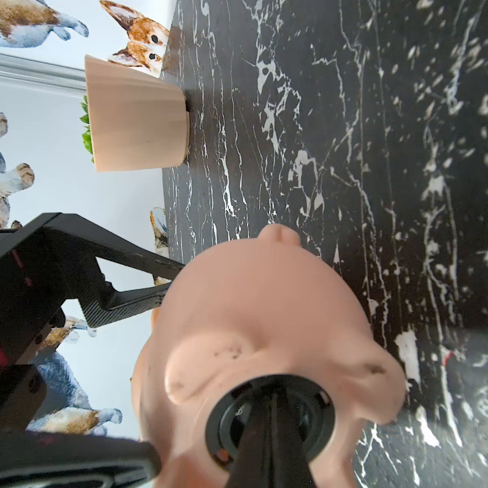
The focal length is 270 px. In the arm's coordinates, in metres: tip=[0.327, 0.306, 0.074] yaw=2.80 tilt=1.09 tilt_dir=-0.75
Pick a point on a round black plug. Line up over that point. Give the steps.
Round black plug: pixel (225, 419)
Going straight down, the gripper lands at: (275, 403)
Gap right in the picture ~ 0.006 m (as if seen from straight overhead; perspective puts the point's pixel left of the landing spot)
Gap up in the picture ~ 0.004 m
Picture right, in the arm's axes = (cos(yaw), sin(yaw)) = (cos(2.80), sin(2.80)) = (-0.942, 0.335)
Picture up, in the arm's axes = (-sin(yaw), cos(yaw)) = (-0.335, -0.942)
Move = gap right * picture right + gap up * picture up = 0.006 * (-0.942, 0.335) + 0.004 * (-0.335, -0.942) = (-0.007, -0.002) m
Target = tip + move = (0.327, 0.306) + (-0.007, -0.002) = (0.320, 0.304) m
Length of the move = sqrt((-0.007)**2 + (-0.002)**2) = 0.007 m
Lined up to begin with (within 0.02 m)? 0.007 < 0.02, so yes
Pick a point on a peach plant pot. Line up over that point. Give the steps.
Peach plant pot: pixel (136, 117)
Going straight down, the gripper lands at: (275, 403)
Gap right in the picture ~ -0.320 m
Gap up in the picture ~ 0.175 m
Picture right, in the arm's axes = (cos(yaw), sin(yaw)) = (cos(2.80), sin(2.80)) = (-0.942, 0.335)
Picture up, in the arm's axes = (-sin(yaw), cos(yaw)) = (-0.335, -0.942)
Move = gap right * picture right + gap up * picture up = -0.320 * (-0.942, 0.335) + 0.175 * (-0.335, -0.942) = (0.243, -0.272) m
Target = tip + move = (0.327, 0.306) + (0.243, -0.272) = (0.570, 0.034) m
Length of the move = sqrt(0.243**2 + (-0.272)**2) = 0.365 m
Lined up to begin with (within 0.02 m)? 0.365 >= 0.02, so no
